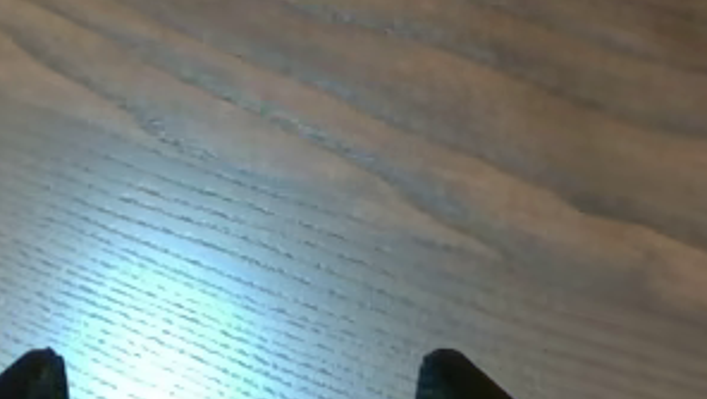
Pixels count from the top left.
point (419, 60) distance from viewpoint - 222 millimeters
point (669, 347)–point (419, 192) distance - 76 millimeters
point (669, 347) depth (from camera) - 223 millimeters
point (624, 201) camera depth - 219 millimeters
